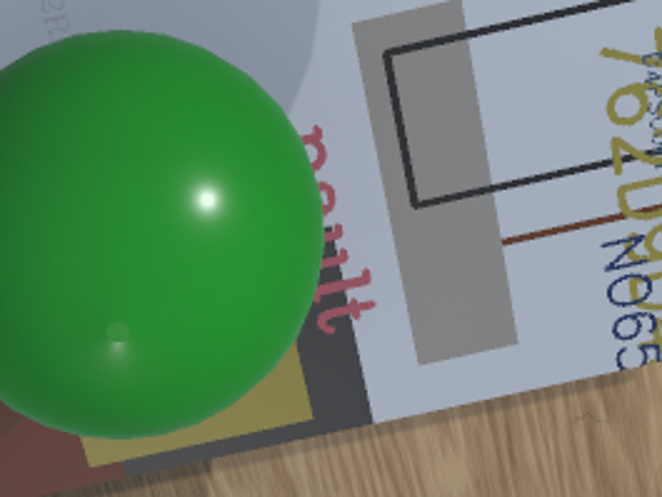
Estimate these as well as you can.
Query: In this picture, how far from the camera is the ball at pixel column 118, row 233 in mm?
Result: Depth: 187 millimetres.
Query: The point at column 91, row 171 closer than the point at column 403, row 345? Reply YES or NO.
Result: YES
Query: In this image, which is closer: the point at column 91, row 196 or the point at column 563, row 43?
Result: Pretty sure it's the point at column 91, row 196.
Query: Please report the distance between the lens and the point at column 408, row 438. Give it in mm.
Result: Estimated at 309 millimetres.
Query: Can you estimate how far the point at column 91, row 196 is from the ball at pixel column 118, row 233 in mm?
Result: It's about 6 millimetres.
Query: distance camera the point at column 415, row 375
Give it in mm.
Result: I'd say 272 millimetres.
